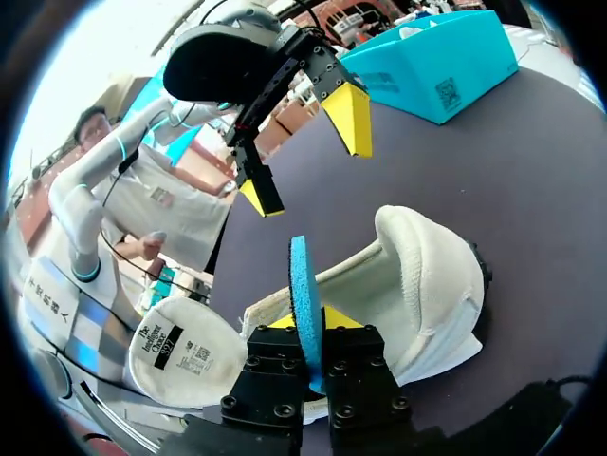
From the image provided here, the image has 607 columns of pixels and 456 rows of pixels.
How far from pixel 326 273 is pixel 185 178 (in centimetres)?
82.0

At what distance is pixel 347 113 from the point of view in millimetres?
84

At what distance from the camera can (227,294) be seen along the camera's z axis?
0.411 m

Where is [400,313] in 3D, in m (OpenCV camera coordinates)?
(0.065, 0.062, 0.137)

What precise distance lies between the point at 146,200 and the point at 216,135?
4385 millimetres

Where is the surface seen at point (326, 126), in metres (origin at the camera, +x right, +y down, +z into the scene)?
(0.030, -0.314, 0.529)

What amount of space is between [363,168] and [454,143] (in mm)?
149

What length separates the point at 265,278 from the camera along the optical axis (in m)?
0.331

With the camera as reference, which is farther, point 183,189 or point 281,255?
point 183,189

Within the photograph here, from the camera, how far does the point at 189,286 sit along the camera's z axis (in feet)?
5.641

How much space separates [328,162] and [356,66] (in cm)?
22.8

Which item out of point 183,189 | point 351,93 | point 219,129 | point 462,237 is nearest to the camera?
point 351,93

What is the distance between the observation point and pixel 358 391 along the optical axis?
0.159ft

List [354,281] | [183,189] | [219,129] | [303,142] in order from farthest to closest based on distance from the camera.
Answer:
[219,129] > [183,189] > [303,142] > [354,281]

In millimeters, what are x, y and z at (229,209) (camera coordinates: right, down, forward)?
(-386, -108, 830)

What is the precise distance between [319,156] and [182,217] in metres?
0.600

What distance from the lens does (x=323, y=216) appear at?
0.307 meters

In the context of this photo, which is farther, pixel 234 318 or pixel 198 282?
pixel 198 282

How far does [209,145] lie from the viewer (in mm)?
3905

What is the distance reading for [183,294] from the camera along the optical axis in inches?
65.15

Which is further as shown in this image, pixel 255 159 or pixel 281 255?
pixel 281 255

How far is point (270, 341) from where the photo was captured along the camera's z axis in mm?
71

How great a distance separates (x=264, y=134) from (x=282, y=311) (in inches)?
108.34
